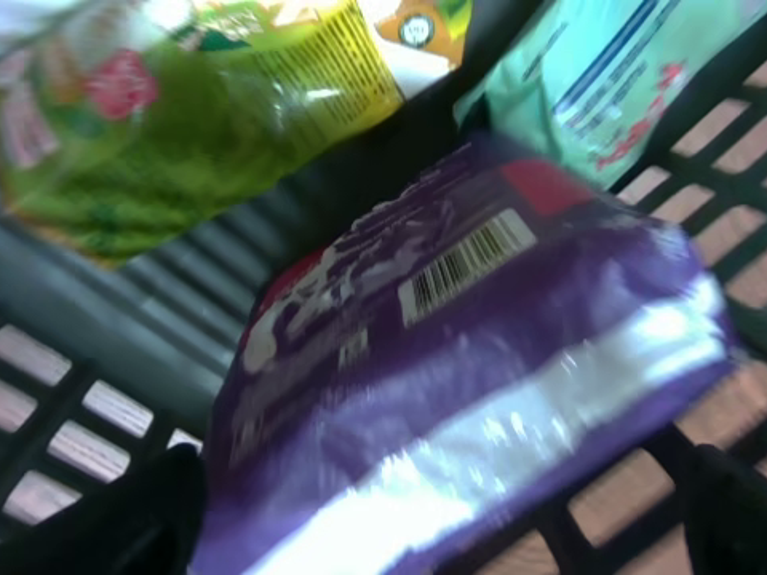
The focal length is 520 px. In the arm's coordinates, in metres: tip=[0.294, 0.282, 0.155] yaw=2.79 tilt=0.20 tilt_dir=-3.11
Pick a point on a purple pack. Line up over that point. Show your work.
Purple pack: at (481, 345)
Spot straight below the gripper: (426, 459)
Error right in the picture: about 0.012 m
Error up in the picture: about 0.019 m
Picture right, in the arm's axes = (cos(yaw), sin(yaw)) = (cos(2.79), sin(2.79)) = (-0.939, 0.344)
Picture up, in the arm's axes = (-sin(yaw), cos(yaw)) = (-0.344, -0.939)
Move = error right * picture right + error up * picture up = 0.012 * (-0.939, 0.344) + 0.019 * (-0.344, -0.939) = (-0.018, -0.014) m
Goal = tip + move = (0.294, 0.282) + (-0.018, -0.014) = (0.276, 0.268) m
Length of the move = sqrt((-0.018)^2 + (-0.014)^2) = 0.023 m
Lined up to begin with (within 0.02 m)? 0.023 >= 0.02, so no
